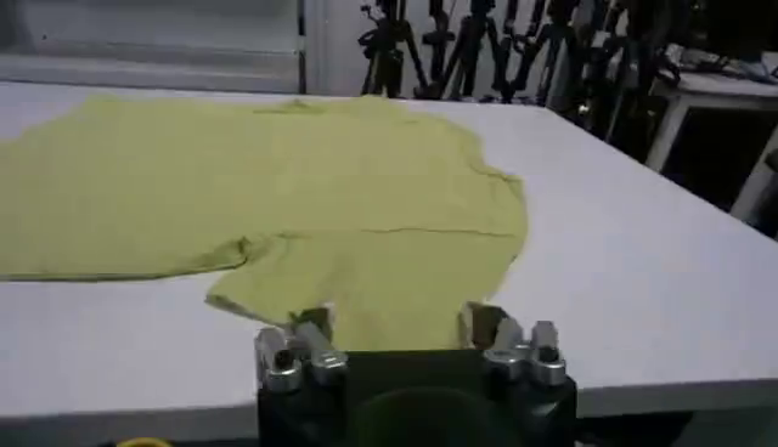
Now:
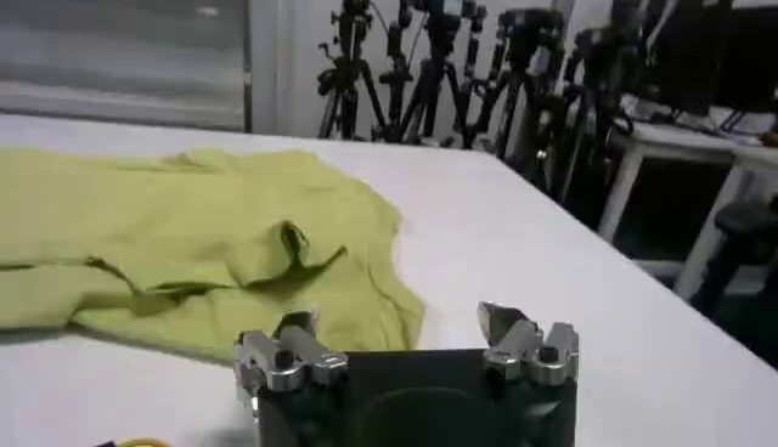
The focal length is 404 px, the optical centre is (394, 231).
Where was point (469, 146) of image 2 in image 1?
[510, 103]
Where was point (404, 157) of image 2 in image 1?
[460, 112]
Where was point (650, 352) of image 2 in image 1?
[715, 263]
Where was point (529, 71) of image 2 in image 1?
[571, 24]
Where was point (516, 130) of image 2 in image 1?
[555, 86]
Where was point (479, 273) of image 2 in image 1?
[559, 207]
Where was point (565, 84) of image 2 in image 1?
[606, 36]
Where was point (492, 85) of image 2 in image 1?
[532, 40]
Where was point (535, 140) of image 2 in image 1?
[575, 95]
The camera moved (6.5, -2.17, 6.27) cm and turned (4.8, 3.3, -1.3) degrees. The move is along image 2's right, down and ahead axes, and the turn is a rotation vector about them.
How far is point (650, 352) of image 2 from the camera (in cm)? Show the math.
In image 1: (715, 263)
Lens distortion: small
Without the rotation = (715, 263) rotated by (-4.8, -3.3, 1.3) degrees = (681, 302)
Parallax in y = 302 − 352 = -50 px
Pixels from centre = 302 − 231 = 71 px
Depth = (focal length × move down − pixels from centre × move ahead) / parallax = (404 × (-2.17) − 71 × 6.27) / (-50) = (-876.68 − 445.17) / (-50) = -1321.85 / (-50) = 26.4 cm
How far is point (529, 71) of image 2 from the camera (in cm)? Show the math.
In image 1: (571, 24)
Lens distortion: small
Without the rotation = (571, 24) rotated by (-4.8, -3.3, 1.3) degrees = (542, 73)
Parallax in x = 542 − 529 = 13 px
Pixels from centre = 542 − 394 = 148 px
Depth = (focal length × move right − pixels from centre × move ahead) / parallax = (404 × 6.5 − 148 × 6.27) / 13 = (2626 − 927.96) / 13 = 1698.04 / 13 = 130.6 cm
